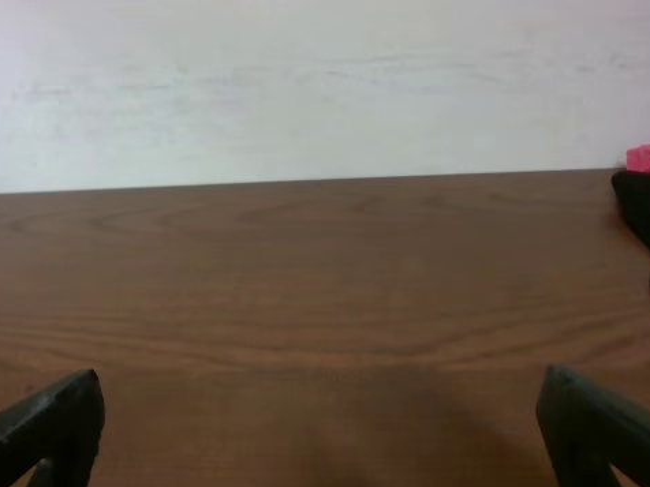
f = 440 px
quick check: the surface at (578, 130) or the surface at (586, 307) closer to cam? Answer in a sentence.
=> The nearer to the camera, of the surface at (578, 130) and the surface at (586, 307), is the surface at (586, 307).
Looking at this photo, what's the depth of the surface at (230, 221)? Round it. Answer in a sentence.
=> The surface at (230, 221) sits 53 cm from the camera.
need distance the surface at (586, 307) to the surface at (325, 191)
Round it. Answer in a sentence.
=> As the crow flies, the surface at (586, 307) to the surface at (325, 191) is 33 cm.
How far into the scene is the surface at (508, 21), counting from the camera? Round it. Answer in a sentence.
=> The photo places the surface at (508, 21) at a depth of 50 cm.
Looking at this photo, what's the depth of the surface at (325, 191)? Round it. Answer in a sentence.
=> From where the picture was taken, the surface at (325, 191) is about 58 cm away.
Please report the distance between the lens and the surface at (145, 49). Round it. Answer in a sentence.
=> Measured from the camera, the surface at (145, 49) is 54 cm away.
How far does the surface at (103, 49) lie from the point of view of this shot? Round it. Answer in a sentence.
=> The depth of the surface at (103, 49) is 54 cm.
